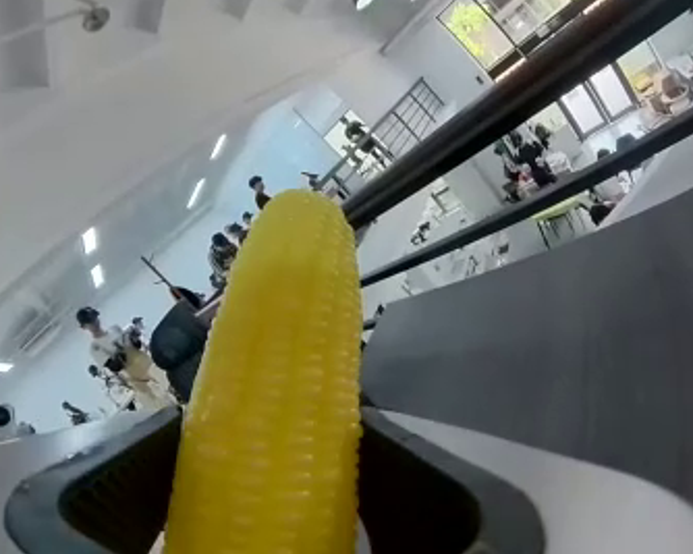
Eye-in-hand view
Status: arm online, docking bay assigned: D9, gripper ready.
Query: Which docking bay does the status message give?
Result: Docking bay D9.
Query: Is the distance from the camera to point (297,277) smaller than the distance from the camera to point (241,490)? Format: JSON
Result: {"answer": false}
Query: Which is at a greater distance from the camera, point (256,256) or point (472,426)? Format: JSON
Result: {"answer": "point (472,426)"}
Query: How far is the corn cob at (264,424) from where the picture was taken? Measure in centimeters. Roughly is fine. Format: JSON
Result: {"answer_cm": 8}
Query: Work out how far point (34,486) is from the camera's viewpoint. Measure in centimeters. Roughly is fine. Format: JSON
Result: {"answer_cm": 3}
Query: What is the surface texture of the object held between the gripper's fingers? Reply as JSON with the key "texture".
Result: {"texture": "bumpy, with rows of kernels"}
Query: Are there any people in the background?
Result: Yes, several people.
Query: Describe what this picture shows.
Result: A gripper holds a yellow corn cob up close, with a tilted view of a bright indoor space behind it where people, dark railings and ceiling lights can be seen.
